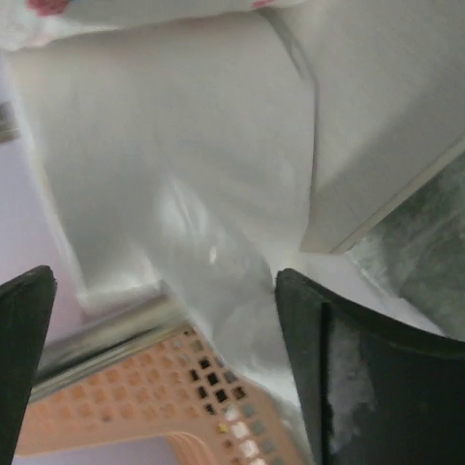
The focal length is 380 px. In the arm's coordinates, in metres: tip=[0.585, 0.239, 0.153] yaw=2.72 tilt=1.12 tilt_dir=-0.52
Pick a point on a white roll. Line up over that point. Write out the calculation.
White roll: pixel (204, 101)
Going straight down, the gripper lands at: (281, 231)
Error right in the picture ≈ -0.039 m
Error up in the picture ≈ 0.047 m
Picture right, in the arm's axes = (cos(yaw), sin(yaw)) = (cos(2.72), sin(2.72)) = (-0.912, 0.409)
Picture up, in the arm's axes = (-sin(yaw), cos(yaw)) = (-0.409, -0.912)
Move = error right × picture right + error up × picture up = -0.039 × (-0.912, 0.409) + 0.047 × (-0.409, -0.912) = (0.016, -0.059) m
Goal = tip + move = (0.585, 0.239) + (0.016, -0.059) = (0.601, 0.180) m
Length of the move = √(0.016² + (-0.059)²) = 0.061 m
Lined up before the move (within 0.02 m)? 0.061 ≥ 0.02, so no
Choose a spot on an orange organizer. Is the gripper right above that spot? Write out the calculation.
Orange organizer: pixel (171, 391)
Going straight down, the gripper lands at: (281, 231)
Error right in the picture ≈ -0.075 m
Error up in the picture ≈ -0.325 m
Picture right, in the arm's axes = (cos(yaw), sin(yaw)) = (cos(2.72), sin(2.72)) = (-0.912, 0.409)
Picture up, in the arm's axes = (-sin(yaw), cos(yaw)) = (-0.409, -0.912)
Move = error right × picture right + error up × picture up = -0.075 × (-0.912, 0.409) + (-0.325) × (-0.409, -0.912) = (0.201, 0.266) m
Goal = tip + move = (0.585, 0.239) + (0.201, 0.266) = (0.786, 0.505) m
Length of the move = √(0.201² + 0.266²) = 0.333 m
Lined up (within 0.02 m)? 0.333 ≥ 0.02, so no
